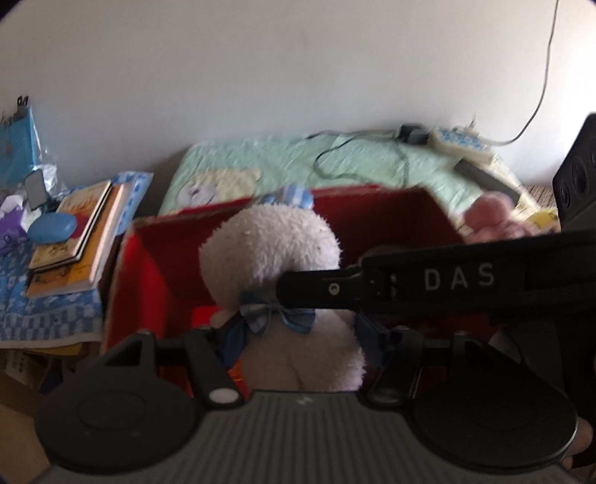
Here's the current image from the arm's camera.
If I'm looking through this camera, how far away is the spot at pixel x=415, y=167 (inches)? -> 20.6 inches
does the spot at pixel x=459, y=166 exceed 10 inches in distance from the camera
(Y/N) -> Y
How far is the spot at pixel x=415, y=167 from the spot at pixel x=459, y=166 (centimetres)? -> 11.0 centimetres
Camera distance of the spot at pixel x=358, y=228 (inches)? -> 11.1 inches
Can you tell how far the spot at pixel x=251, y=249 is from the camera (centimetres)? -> 12.9 centimetres
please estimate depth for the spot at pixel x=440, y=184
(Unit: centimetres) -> 48.8 centimetres
